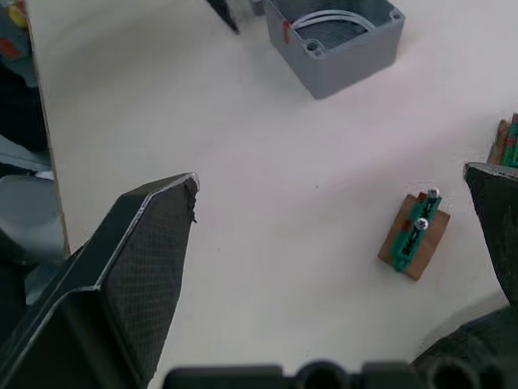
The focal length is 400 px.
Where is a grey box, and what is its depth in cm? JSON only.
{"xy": [332, 53], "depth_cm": 24.7}
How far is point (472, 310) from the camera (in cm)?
20.3
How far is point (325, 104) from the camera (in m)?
0.277
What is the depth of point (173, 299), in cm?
8.5
